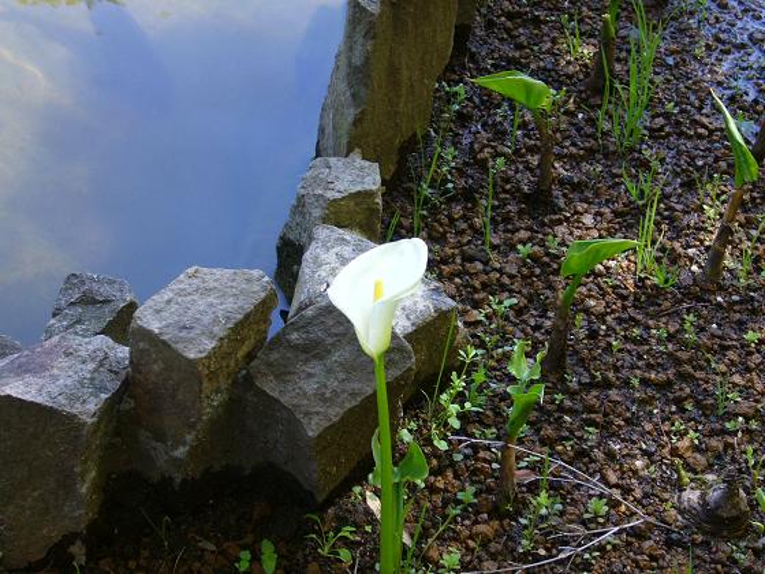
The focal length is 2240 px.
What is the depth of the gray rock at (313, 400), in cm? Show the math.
Opposite edges: (327, 301), (246, 470)
True span ≈ 21.0 cm
Apparent span = √((327 − 246)² + (470 − 301)²) = 187 px
Distance from the camera = focal length × true span / apparent span = 2240 × 21.0 / 187 = 251.6 cm
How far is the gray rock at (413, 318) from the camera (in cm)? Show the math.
Opposite edges: (300, 262), (460, 344)
True span ≈ 21.7 cm
Apparent span = √((460 − 300)² + (344 − 262)²) = 180 px
Distance from the camera = focal length × true span / apparent span = 2240 × 21.7 / 180 = 270.0 cm
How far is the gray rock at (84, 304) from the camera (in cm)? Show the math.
Opposite edges: (53, 308), (137, 308)
True span ≈ 10.2 cm
Apparent span = 137 − 53 = 84 px
Distance from the camera = focal length × true span / apparent span = 2240 × 10.2 / 84 = 272.0 cm
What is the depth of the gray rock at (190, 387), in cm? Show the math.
Opposite edges: (227, 268), (150, 478)
True span ≈ 24.7 cm
Apparent span = √((227 − 150)² + (478 − 268)²) = 224 px
Distance from the camera = focal length × true span / apparent span = 2240 × 24.7 / 224 = 247.0 cm
